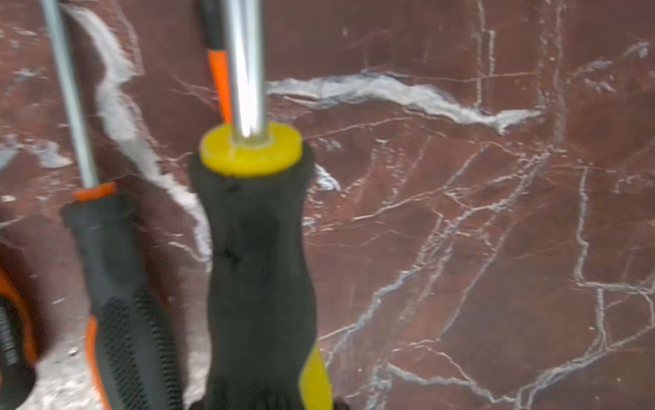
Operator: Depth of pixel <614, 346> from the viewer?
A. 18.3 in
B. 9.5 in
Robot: B
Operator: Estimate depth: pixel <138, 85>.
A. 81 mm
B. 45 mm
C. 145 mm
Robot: C
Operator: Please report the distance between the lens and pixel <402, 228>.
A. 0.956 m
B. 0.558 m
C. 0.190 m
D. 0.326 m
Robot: C
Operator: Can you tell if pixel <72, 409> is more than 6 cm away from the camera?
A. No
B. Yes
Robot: B
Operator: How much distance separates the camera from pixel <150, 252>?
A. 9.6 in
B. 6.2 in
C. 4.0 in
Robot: B
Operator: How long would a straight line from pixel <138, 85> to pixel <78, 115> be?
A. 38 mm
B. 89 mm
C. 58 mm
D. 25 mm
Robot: D
